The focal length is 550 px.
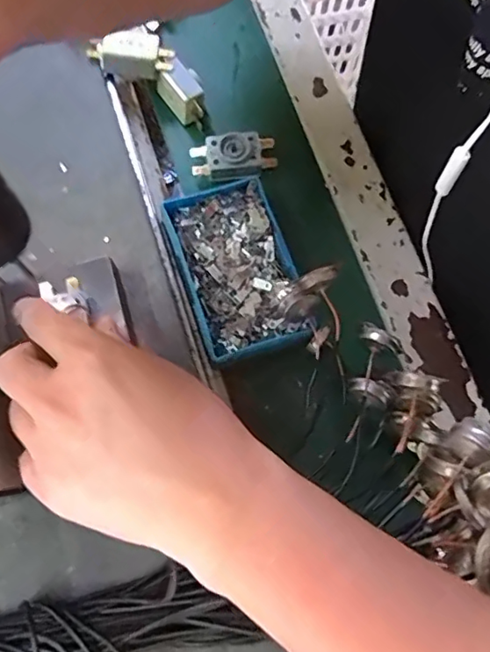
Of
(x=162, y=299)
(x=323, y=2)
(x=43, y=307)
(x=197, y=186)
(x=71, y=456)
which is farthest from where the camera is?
(x=323, y=2)

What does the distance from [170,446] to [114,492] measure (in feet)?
0.101

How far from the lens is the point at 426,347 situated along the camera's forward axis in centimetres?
37.1

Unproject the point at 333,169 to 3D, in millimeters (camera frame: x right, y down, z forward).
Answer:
(63, -113, 399)

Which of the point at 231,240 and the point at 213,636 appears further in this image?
the point at 231,240

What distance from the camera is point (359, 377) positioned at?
0.334m

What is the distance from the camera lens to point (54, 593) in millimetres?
303

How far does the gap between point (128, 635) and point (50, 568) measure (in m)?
0.065

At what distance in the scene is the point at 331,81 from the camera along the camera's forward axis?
16.43 inches

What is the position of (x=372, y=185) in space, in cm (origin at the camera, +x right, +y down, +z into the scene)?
(9.1, -10.1, 39.8)

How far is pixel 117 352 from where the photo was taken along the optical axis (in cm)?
22.7

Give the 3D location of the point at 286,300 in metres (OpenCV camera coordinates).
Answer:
(0.024, -0.015, 0.325)

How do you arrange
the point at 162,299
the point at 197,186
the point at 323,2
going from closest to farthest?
the point at 162,299, the point at 197,186, the point at 323,2

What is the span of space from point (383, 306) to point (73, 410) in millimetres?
226

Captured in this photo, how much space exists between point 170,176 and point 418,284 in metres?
0.197

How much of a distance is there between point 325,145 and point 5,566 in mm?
342

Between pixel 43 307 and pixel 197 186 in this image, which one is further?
pixel 197 186

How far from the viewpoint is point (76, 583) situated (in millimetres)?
303

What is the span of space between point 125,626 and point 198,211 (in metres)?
0.248

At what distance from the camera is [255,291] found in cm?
37.1

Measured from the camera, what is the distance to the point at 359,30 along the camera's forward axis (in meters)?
0.714

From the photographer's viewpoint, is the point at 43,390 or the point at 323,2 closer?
the point at 43,390

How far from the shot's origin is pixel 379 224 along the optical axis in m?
0.390
